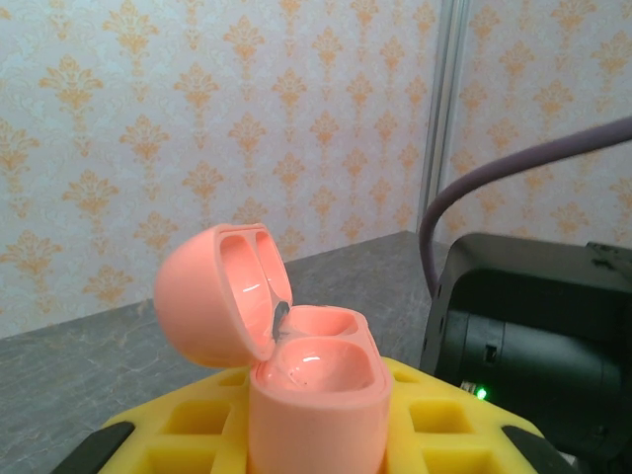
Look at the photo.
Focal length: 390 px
What depth does the camera see point <543, 429> at (millimetres)? 121
Guess how far point <77, 199> is from the lens. I need it in millimetres. 463
Quick one: point <467, 122> nearer the lens than point <257, 127>? Yes or no? No.
Which one is more in the foreground, point <28, 442> or point <412, 246>? point <28, 442>
